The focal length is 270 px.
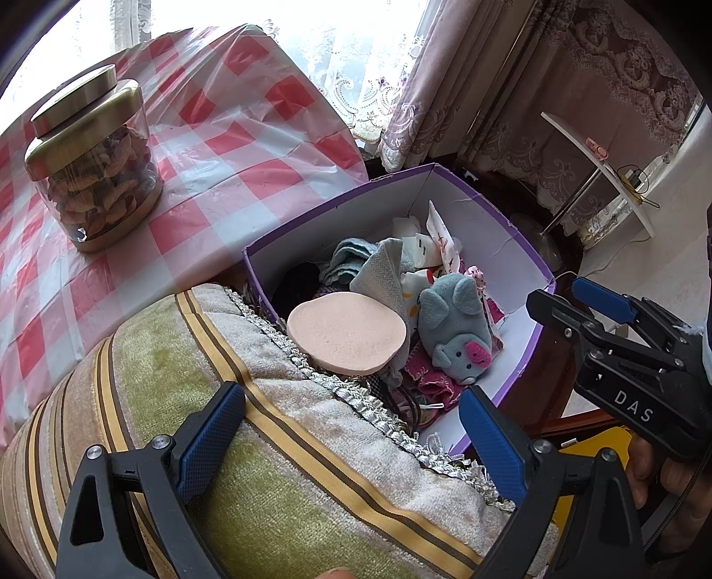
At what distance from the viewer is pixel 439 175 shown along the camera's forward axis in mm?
345

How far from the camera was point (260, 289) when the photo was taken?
0.199 m

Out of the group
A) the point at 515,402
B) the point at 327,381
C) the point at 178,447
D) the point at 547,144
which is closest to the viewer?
the point at 178,447

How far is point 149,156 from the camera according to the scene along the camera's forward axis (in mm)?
203

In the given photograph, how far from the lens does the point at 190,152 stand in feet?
0.890

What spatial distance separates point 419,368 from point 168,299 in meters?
0.253

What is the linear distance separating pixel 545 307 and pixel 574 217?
1807 millimetres

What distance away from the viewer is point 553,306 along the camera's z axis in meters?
0.123

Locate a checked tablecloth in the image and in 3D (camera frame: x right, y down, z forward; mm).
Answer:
(231, 147), at (-154, -206, 285)

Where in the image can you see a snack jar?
(93,165)

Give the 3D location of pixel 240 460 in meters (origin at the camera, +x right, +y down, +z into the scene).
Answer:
(-0.039, 0.054, 0.080)

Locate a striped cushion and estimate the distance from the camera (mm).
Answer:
[267,467], 80 mm

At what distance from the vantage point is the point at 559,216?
3.673ft

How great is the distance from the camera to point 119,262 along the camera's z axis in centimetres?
19.2

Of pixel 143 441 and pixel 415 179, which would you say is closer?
pixel 143 441

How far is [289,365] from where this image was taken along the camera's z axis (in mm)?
138

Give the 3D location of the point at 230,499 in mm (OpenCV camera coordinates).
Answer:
(-40, 63, 68)

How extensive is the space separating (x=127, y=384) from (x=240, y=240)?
16.6 centimetres

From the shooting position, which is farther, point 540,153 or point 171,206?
point 540,153

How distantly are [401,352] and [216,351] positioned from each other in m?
0.160
